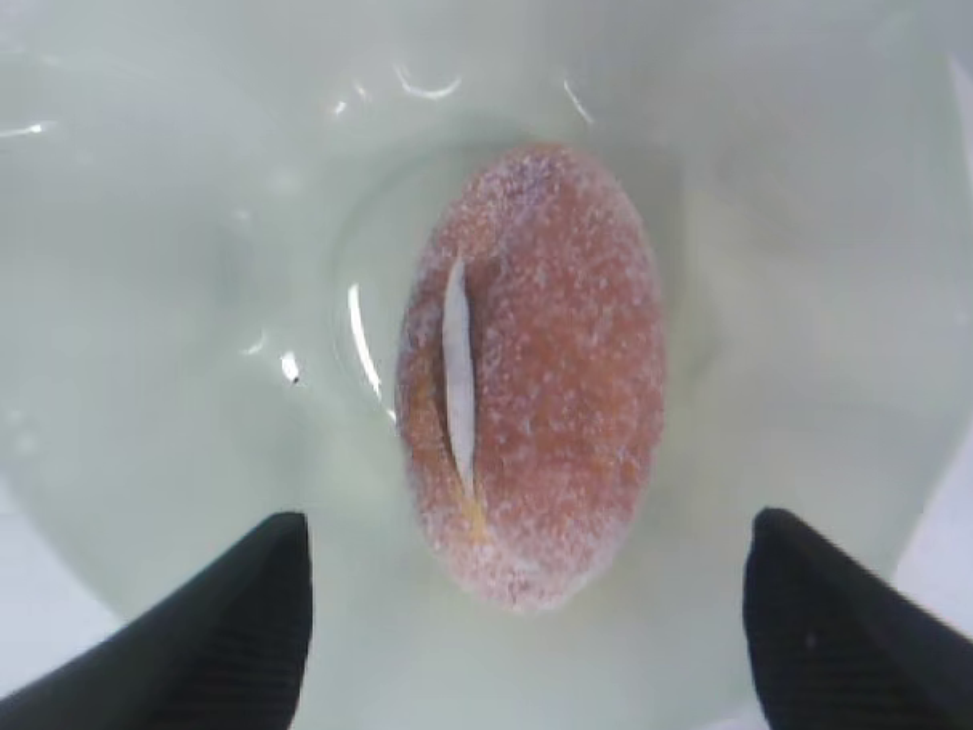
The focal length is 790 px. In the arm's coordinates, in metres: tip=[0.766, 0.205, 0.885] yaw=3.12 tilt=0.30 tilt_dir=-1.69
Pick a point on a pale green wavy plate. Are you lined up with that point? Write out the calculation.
Pale green wavy plate: at (161, 321)
Where the gripper would land: (519, 494)
Error right in the picture ≈ -0.087 m
Error up in the picture ≈ 0.035 m
Picture right, in the arm's axes = (cos(yaw), sin(yaw)) = (cos(3.12), sin(3.12)) = (-1.000, 0.022)
Picture up, in the arm's axes = (-sin(yaw), cos(yaw)) = (-0.022, -1.000)
Move = error right × picture right + error up × picture up = -0.087 × (-1.000, 0.022) + 0.035 × (-0.022, -1.000) = (0.086, -0.037) m
Target = tip + move = (0.766, 0.205) + (0.086, -0.037) = (0.852, 0.168) m
Length of the move = √(0.086² + (-0.037)²) = 0.094 m
Lined up (within 0.02 m)? 0.094 ≥ 0.02, so no
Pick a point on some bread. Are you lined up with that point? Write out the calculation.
Bread: at (532, 379)
Where the gripper would land: (519, 494)
Error right in the picture ≈ 0.002 m
Error up in the picture ≈ 0.025 m
Picture right, in the arm's axes = (cos(yaw), sin(yaw)) = (cos(3.12), sin(3.12)) = (-1.000, 0.022)
Picture up, in the arm's axes = (-sin(yaw), cos(yaw)) = (-0.022, -1.000)
Move = error right × picture right + error up × picture up = 0.002 × (-1.000, 0.022) + 0.025 × (-0.022, -1.000) = (-0.003, -0.025) m
Target = tip + move = (0.766, 0.205) + (-0.003, -0.025) = (0.763, 0.180) m
Length of the move = √((-0.003)² + (-0.025)²) = 0.025 m
Lined up (within 0.02 m)? 0.025 ≥ 0.02, so no
